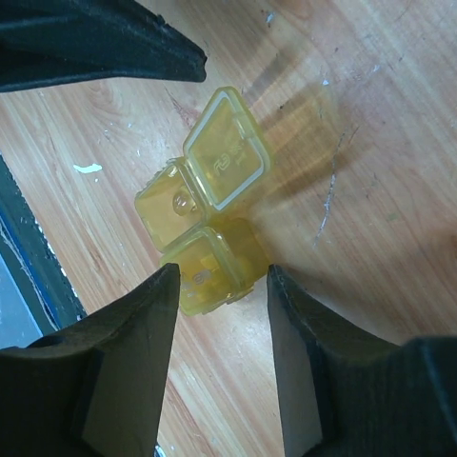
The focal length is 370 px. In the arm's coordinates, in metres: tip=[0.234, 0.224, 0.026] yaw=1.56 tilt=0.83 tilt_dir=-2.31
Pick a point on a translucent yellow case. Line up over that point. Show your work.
Translucent yellow case: pixel (186, 205)
Where the gripper would land: (223, 274)
Gap right in the image ≈ -0.014 m
Gap up in the image ≈ 0.028 m
Image right, in the arm's axes = (cos(yaw), sin(yaw)) = (cos(1.56), sin(1.56)) = (0.011, 1.000)
Image up, in the arm's axes = (-sin(yaw), cos(yaw)) = (-1.000, 0.011)
Move = gap right · image right + gap up · image up = -0.014 · (0.011, 1.000) + 0.028 · (-1.000, 0.011) = (-0.028, -0.014) m
New position = tip + move = (0.234, 0.224) + (-0.028, -0.014) = (0.206, 0.210) m
Length of the move = √((-0.028)² + (-0.014)²) = 0.031 m
Already lined up (within 0.02 m)? 0.031 ≥ 0.02, so no
